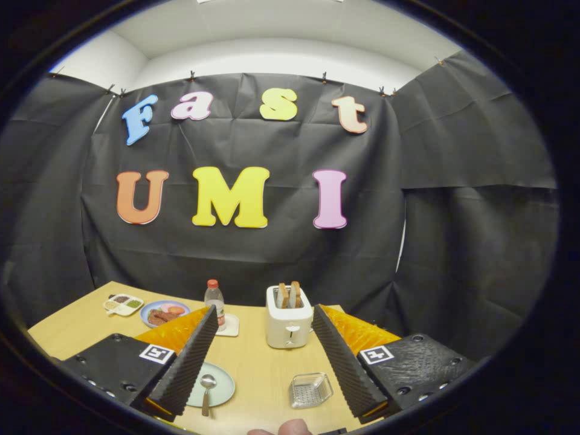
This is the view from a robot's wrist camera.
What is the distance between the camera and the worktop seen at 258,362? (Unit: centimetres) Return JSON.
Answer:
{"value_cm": 38.4}
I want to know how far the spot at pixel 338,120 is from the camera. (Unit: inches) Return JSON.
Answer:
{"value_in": 36.3}
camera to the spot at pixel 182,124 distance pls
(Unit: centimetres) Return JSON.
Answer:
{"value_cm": 79.1}
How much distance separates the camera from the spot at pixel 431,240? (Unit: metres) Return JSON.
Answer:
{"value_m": 0.702}
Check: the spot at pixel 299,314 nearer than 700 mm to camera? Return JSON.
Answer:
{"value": true}
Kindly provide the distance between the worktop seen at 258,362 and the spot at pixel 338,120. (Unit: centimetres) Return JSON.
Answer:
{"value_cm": 125.0}
